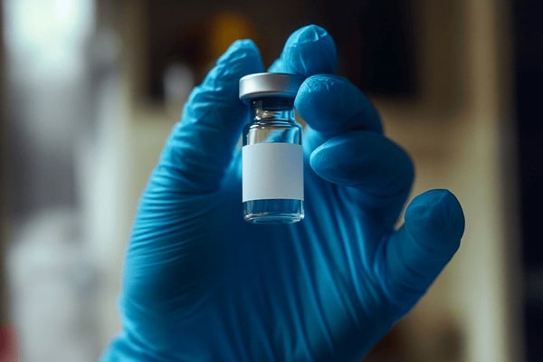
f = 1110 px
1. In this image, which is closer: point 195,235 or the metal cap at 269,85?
The metal cap at 269,85 is the nearer one.
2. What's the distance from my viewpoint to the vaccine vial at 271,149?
The vaccine vial at 271,149 sits about 30.4 cm away.
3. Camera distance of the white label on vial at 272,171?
It's 30.4 cm away.
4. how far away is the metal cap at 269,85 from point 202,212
Estimated: 6.4 cm.
